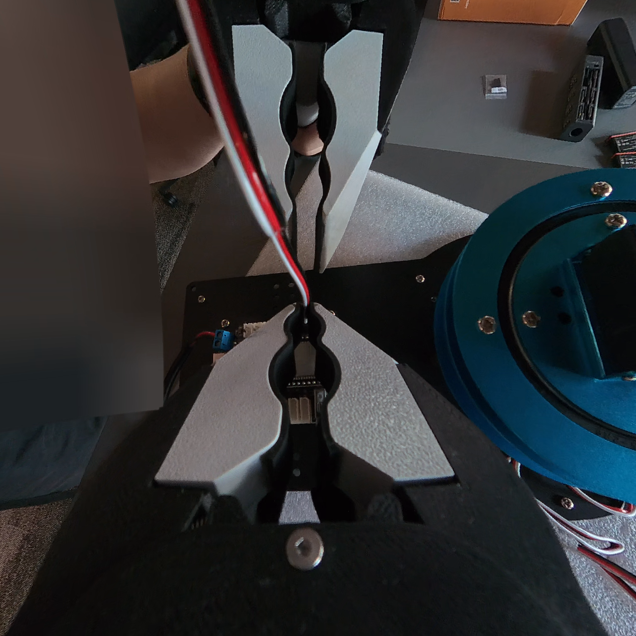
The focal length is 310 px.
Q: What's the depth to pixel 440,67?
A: Looks like 28.6 in.
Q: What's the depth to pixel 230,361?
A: Looks like 3.8 in.
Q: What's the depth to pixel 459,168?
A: Looks like 9.0 in.
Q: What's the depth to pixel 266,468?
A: Looks like 2.7 in.
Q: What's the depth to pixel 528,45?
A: Looks like 28.4 in.
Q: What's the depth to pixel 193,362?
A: Looks like 7.1 in.
